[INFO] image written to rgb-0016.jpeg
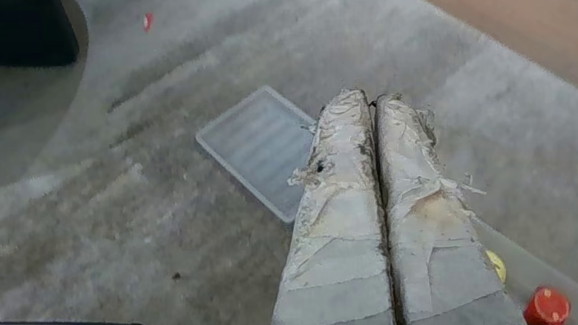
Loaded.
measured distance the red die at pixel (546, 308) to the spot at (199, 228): 54 cm
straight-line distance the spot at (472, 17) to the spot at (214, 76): 59 cm
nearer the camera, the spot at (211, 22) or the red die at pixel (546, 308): the red die at pixel (546, 308)
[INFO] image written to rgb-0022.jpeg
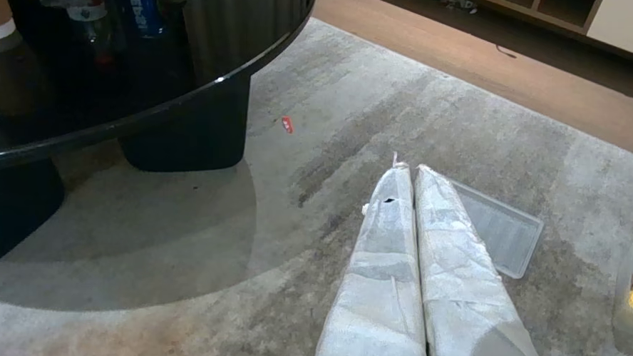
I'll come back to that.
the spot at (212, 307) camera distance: 81 cm
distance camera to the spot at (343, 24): 161 cm
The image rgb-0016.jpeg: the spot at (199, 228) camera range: 82 cm
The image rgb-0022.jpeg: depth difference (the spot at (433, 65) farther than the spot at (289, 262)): 56 cm
